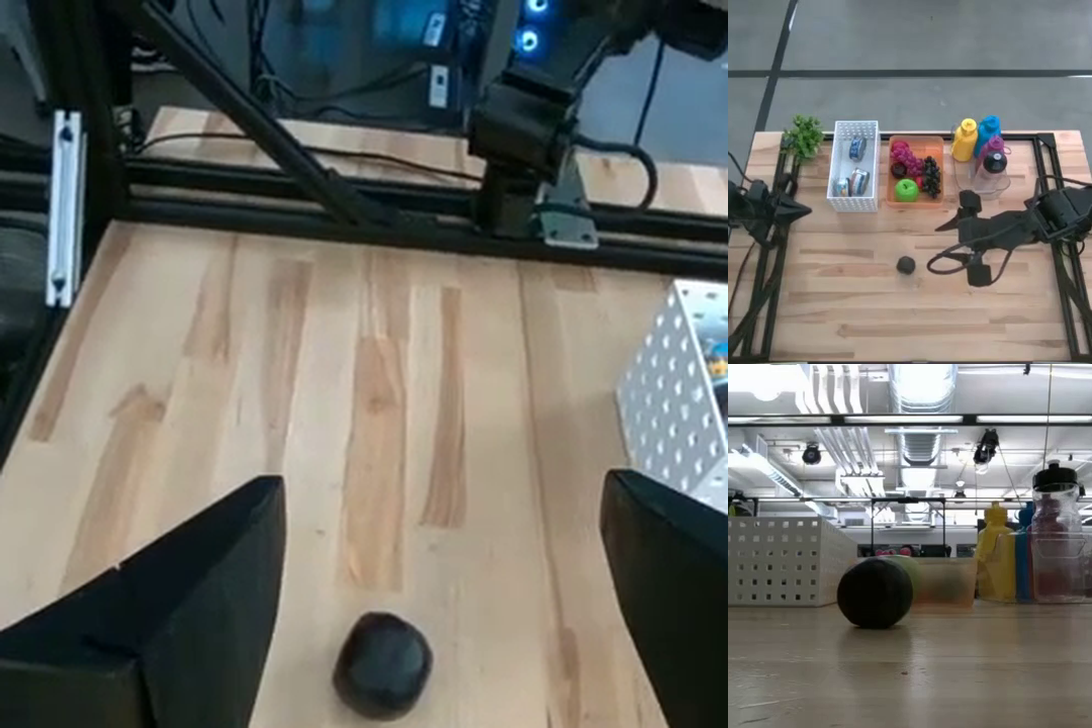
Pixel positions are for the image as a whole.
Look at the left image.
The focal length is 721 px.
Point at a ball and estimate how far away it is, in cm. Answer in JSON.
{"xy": [383, 663], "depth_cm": 38.8}
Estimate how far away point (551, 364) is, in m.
0.593
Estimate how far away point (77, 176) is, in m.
0.573
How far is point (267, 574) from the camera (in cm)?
9.3
